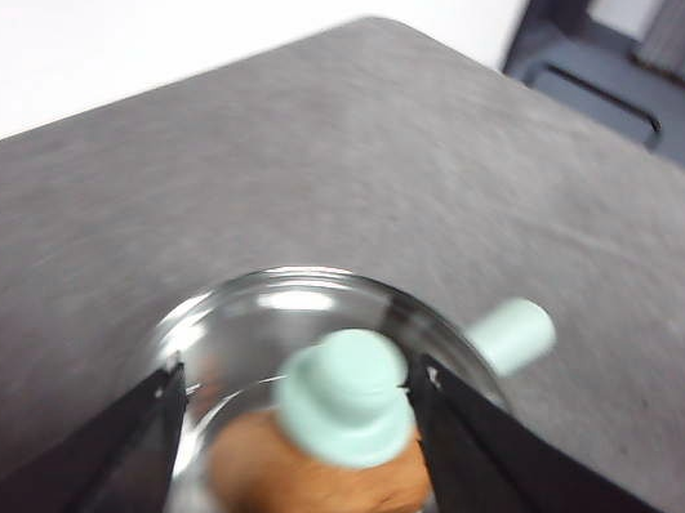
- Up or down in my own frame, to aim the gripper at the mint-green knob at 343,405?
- down
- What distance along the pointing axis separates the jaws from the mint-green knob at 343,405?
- ~5.6 centimetres
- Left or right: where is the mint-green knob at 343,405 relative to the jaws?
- right
